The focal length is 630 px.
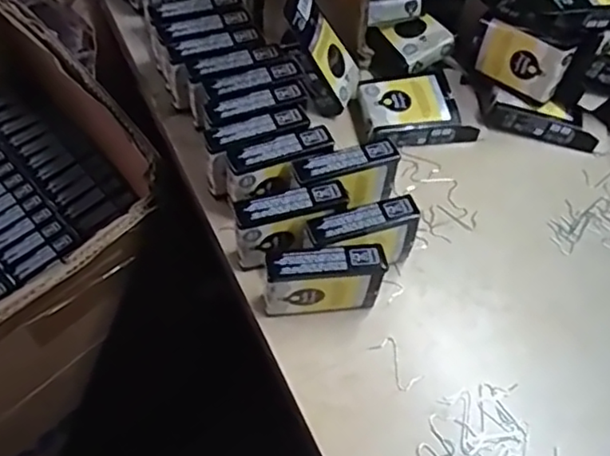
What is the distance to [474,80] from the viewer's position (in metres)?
0.526

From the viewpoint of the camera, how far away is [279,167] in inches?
16.49

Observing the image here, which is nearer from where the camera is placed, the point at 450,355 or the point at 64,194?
the point at 450,355

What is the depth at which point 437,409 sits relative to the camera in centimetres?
38.7

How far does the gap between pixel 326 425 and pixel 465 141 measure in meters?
0.252

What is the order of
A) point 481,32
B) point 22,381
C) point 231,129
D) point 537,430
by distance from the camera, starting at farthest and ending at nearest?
1. point 22,381
2. point 481,32
3. point 231,129
4. point 537,430

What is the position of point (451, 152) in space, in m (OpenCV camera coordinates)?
(0.116, -0.060, 0.496)

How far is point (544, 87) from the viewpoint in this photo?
0.476 metres

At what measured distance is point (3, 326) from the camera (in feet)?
1.506

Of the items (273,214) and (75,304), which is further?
(75,304)

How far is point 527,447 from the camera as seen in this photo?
1.238 ft

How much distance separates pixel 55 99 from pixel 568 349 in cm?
59.6

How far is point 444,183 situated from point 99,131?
446 mm

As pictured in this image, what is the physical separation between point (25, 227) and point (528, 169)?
1.576 ft

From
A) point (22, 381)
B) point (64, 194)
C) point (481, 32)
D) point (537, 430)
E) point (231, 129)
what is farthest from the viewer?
point (64, 194)

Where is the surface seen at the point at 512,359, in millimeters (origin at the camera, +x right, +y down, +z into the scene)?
(135, 85, 407)

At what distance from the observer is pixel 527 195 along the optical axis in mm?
477

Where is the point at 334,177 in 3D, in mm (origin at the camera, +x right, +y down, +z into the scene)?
(19, -33, 411)

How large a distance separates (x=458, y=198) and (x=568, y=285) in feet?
0.325

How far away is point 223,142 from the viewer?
1.376 feet

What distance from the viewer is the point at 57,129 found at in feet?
2.302

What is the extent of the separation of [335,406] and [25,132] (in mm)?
500
